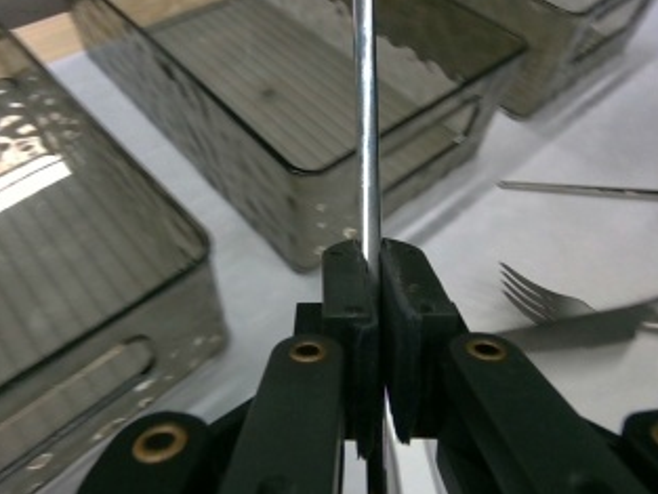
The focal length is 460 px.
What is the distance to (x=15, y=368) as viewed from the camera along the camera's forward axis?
19.8 cm

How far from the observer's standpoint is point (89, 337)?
13.2cm

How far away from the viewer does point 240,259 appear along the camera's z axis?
9.39 inches

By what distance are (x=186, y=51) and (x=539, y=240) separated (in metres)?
0.277

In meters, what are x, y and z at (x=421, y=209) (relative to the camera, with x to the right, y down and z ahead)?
(0.054, -0.022, 0.264)

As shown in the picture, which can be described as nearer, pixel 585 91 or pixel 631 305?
pixel 631 305

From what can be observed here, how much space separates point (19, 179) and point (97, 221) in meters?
0.060

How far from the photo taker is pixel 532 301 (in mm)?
228

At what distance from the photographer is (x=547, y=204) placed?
0.271 metres

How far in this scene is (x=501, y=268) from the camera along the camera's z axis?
244 mm

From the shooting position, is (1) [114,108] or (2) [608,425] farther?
(1) [114,108]

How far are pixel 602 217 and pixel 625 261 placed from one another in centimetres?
3.1

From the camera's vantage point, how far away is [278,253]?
23.9cm

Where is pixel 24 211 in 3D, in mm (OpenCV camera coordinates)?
(-165, -19, 245)

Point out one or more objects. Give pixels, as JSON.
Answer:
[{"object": "metal chopstick", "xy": [364, 120]}]

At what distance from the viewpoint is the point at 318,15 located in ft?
1.127

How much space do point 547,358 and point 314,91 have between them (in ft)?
0.729
